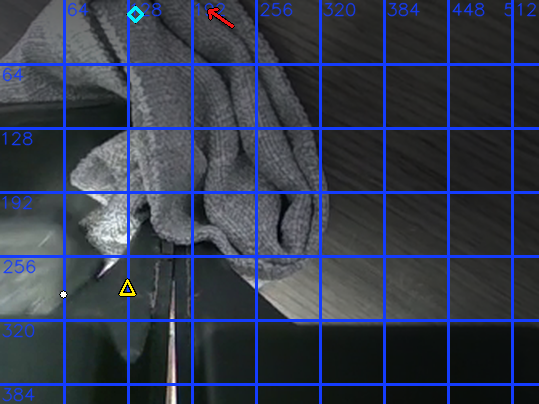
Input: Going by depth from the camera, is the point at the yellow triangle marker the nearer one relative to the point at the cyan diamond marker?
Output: yes
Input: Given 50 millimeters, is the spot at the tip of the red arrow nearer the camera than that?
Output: no
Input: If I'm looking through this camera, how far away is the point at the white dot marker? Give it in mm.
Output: 91 millimeters
